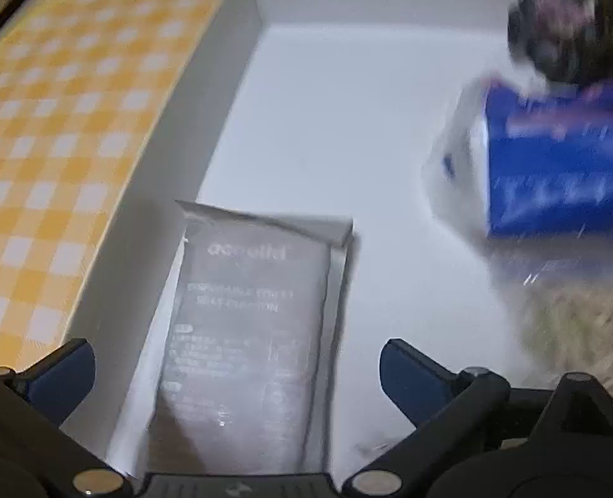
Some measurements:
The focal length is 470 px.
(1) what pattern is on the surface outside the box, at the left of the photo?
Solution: It has a yellow-orange and white checked pattern.
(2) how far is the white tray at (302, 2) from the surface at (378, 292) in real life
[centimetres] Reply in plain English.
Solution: Taking depth into account, the surface at (378, 292) and the white tray at (302, 2) are 20.9 cm apart.
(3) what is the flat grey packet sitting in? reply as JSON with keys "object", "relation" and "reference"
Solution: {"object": "grey packet", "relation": "in", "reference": "white box"}
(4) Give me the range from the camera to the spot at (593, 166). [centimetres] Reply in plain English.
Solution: The scene depth at the spot at (593, 166) is 15.5 cm.
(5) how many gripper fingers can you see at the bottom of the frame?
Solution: Two
